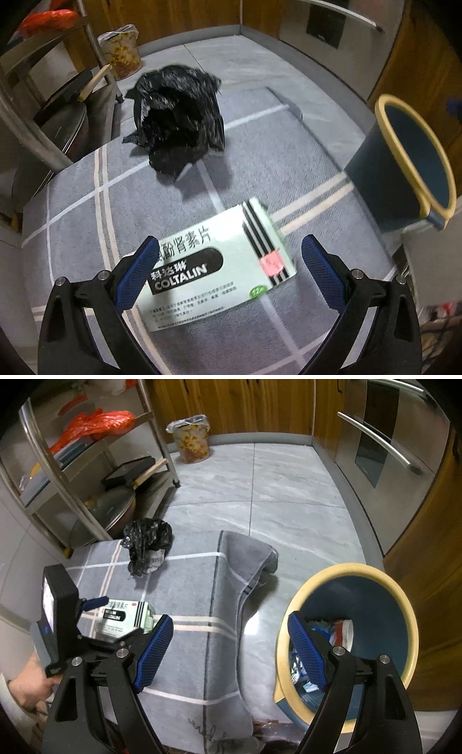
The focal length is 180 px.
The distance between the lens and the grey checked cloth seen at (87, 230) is 15.2 cm.
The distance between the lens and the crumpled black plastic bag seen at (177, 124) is 14.6 cm.
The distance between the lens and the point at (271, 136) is 19.2 cm.
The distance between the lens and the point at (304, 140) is 18.8 cm.
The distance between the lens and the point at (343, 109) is 56.2 cm.
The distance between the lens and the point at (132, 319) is 11.5 cm.
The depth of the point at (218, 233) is 13.2 cm.
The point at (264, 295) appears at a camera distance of 12.6 cm.
